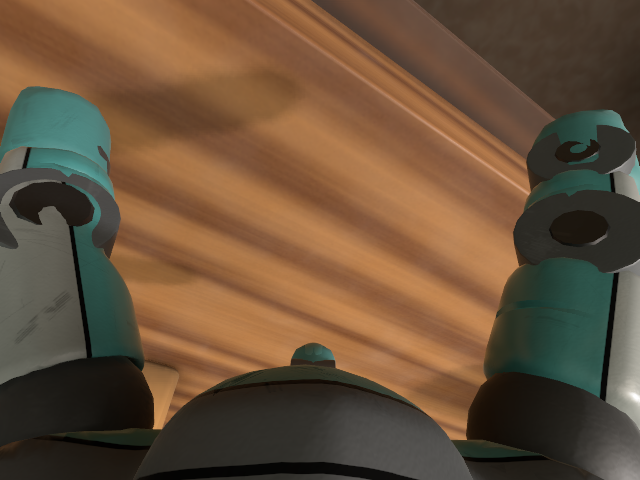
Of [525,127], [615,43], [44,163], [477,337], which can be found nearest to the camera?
[44,163]

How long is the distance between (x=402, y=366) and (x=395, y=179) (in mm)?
198

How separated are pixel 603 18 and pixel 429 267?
1161mm

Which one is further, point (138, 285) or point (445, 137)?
point (138, 285)

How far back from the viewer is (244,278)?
0.238 m

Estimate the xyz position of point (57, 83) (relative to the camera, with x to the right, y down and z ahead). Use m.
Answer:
(-0.115, -0.068, 0.154)

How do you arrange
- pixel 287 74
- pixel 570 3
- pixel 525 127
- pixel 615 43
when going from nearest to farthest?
1. pixel 287 74
2. pixel 525 127
3. pixel 570 3
4. pixel 615 43

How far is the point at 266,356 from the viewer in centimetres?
30.7

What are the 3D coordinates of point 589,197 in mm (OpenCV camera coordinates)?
(55, -9, 72)

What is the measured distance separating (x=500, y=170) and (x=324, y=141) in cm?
9.2

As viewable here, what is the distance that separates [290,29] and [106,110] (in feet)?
0.304

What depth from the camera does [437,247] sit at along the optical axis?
0.705 feet

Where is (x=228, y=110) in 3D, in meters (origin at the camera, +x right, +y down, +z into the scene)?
(-0.042, -0.059, 0.160)

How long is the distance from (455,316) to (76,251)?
25.2 centimetres

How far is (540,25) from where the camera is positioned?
95.1 centimetres

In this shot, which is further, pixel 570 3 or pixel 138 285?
pixel 570 3

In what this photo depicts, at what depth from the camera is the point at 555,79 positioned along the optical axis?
1043 millimetres

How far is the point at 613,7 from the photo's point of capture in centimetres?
92.0

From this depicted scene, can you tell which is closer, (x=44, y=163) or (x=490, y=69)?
(x=44, y=163)

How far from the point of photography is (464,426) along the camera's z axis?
1.325 feet

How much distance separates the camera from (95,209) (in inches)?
2.84

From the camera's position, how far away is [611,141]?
0.263 ft

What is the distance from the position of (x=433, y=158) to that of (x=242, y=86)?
9.6cm
